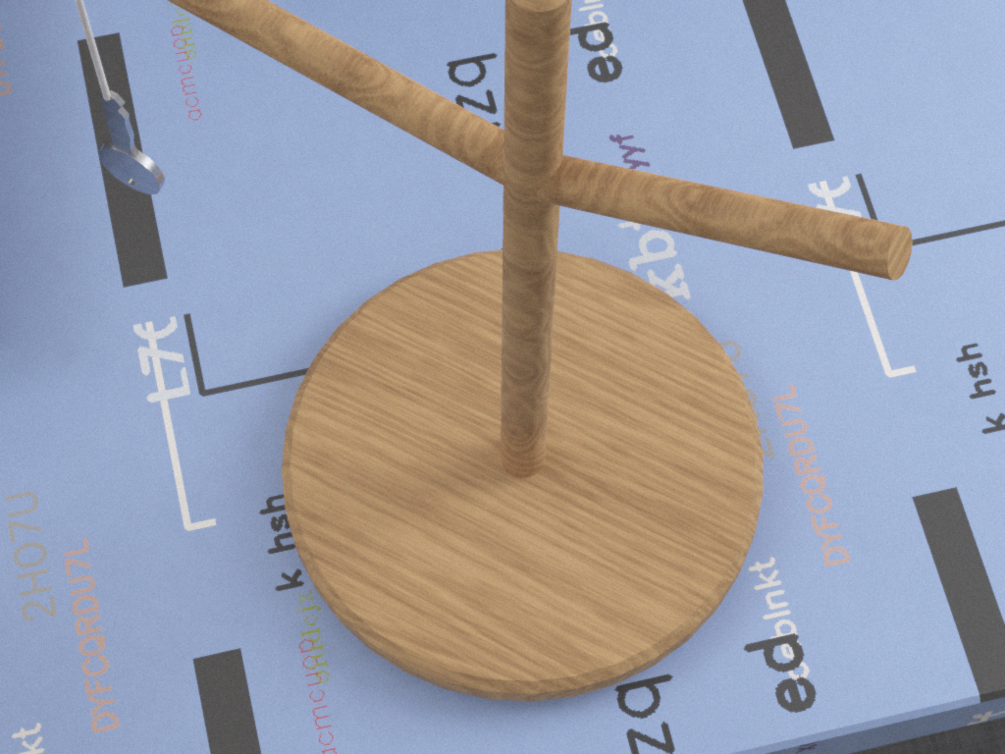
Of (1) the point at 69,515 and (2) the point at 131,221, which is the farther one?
(2) the point at 131,221

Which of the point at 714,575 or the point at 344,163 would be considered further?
the point at 344,163

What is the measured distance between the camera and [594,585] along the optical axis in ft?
2.223

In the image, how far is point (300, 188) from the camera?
75.3cm

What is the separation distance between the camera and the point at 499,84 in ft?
2.528

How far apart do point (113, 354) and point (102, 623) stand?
0.305 feet

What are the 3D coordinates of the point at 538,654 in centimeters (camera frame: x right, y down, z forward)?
(1.1, 8.4, 66.8)

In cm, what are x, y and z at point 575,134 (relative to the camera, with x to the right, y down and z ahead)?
(2.5, -8.4, 76.2)

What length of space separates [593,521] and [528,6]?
0.258 meters

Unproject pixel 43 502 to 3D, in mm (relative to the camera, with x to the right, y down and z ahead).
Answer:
(-147, 40, 703)

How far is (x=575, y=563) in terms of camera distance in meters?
0.681

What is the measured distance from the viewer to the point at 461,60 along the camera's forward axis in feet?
2.542

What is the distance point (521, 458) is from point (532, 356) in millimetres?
73

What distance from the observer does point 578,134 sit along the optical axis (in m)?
0.762

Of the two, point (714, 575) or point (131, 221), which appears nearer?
point (714, 575)

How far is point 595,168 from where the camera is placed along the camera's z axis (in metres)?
0.521

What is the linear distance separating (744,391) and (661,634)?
8.8 centimetres

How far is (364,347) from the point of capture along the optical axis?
2.335ft

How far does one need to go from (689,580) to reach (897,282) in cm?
13.5

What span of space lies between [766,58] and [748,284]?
0.090m

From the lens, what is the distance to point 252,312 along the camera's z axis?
73.2 cm
